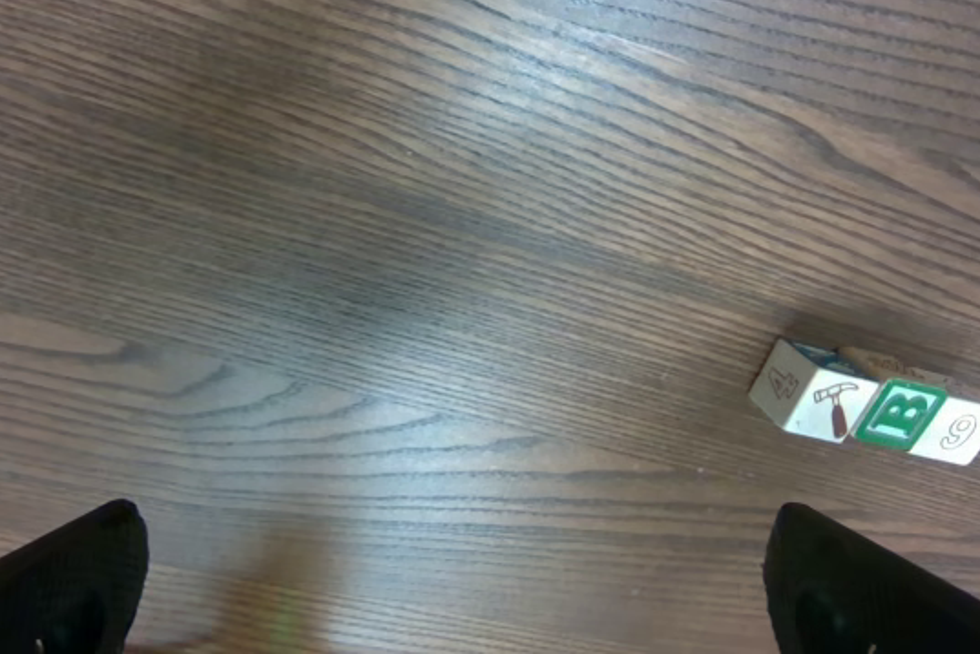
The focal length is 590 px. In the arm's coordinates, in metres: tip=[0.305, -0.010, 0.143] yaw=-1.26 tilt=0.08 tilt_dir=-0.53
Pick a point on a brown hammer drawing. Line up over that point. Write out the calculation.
Brown hammer drawing: at (840, 388)
Spot straight below the gripper: (423, 261)
Gap right in the picture ≈ 0.166 m
Gap up in the picture ≈ -0.045 m
Picture right, in the arm's axes = (cos(yaw), sin(yaw)) = (cos(-1.26), sin(-1.26)) = (0.306, -0.952)
Picture up, in the arm's axes = (-sin(yaw), cos(yaw)) = (0.952, 0.306)
Move = gap right × picture right + gap up × picture up = 0.166 × (0.306, -0.952) + (-0.045) × (0.952, 0.306) = (0.008, -0.172) m
Target = tip + move = (0.305, -0.010) + (0.008, -0.172) = (0.313, -0.182) m
Distance to move = √(0.008² + (-0.172)²) = 0.172 m
Lined up to begin with (within 0.02 m)? 0.172 ≥ 0.02, so no
